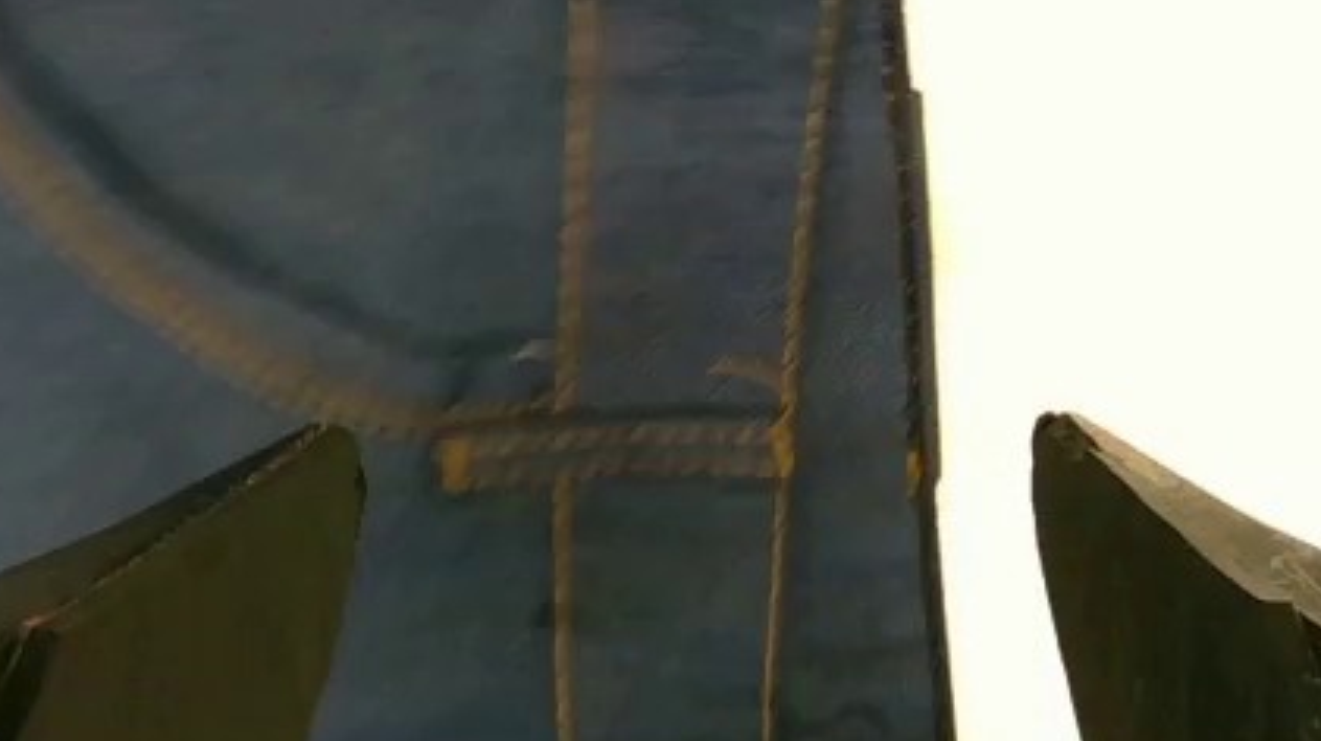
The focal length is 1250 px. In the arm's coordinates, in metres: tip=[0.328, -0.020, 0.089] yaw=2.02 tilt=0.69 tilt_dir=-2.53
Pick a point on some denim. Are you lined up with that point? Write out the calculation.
Denim: at (189, 117)
Spot straight below the gripper: (760, 323)
Offset right in the picture ~ -0.099 m
Offset up in the picture ~ 0.037 m
Picture right, in the arm's axes = (cos(yaw), sin(yaw)) = (cos(2.02), sin(2.02)) = (-0.434, 0.901)
Picture up, in the arm's axes = (-sin(yaw), cos(yaw)) = (-0.901, -0.434)
Move = offset right * picture right + offset up * picture up = -0.099 * (-0.434, 0.901) + 0.037 * (-0.901, -0.434) = (0.010, -0.105) m
Target = tip + move = (0.328, -0.020) + (0.010, -0.105) = (0.338, -0.125) m
Distance to move = sqrt(0.010**2 + (-0.105)**2) = 0.105 m
Lined up (within 0.02 m)? 0.105 >= 0.02, so no
